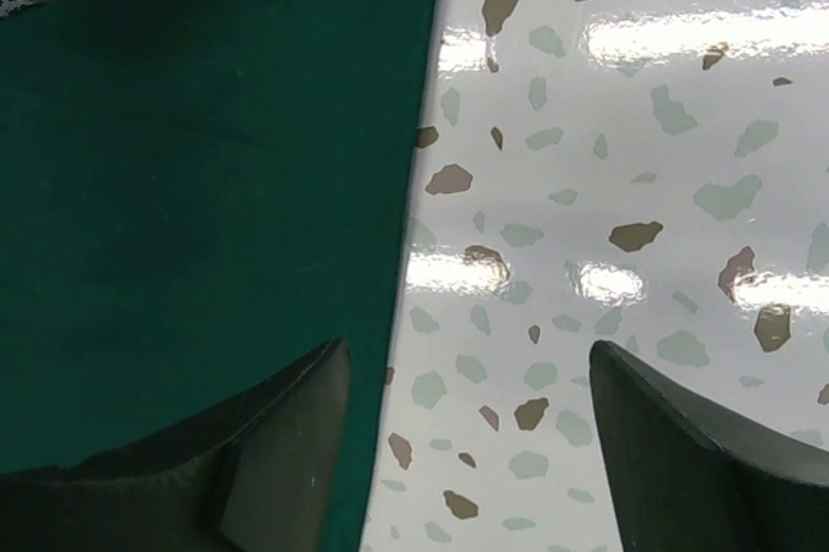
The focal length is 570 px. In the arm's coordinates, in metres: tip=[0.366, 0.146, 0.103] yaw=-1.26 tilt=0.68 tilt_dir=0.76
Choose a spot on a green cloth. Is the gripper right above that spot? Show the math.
Green cloth: pixel (207, 132)
Spot straight below the gripper: (546, 273)
Error right in the picture ≈ -0.158 m
Error up in the picture ≈ 0.056 m
Picture right, in the arm's axes = (cos(yaw), sin(yaw)) = (cos(-1.26), sin(-1.26)) = (0.306, -0.952)
Picture up, in the arm's axes = (-sin(yaw), cos(yaw)) = (0.952, 0.306)
Move = error right * picture right + error up * picture up = -0.158 * (0.306, -0.952) + 0.056 * (0.952, 0.306) = (0.005, 0.168) m
New position = tip + move = (0.366, 0.146) + (0.005, 0.168) = (0.371, 0.314) m
Distance to move = sqrt(0.005^2 + 0.168^2) = 0.168 m
Lined up (within 0.02 m)? 0.168 >= 0.02, so no
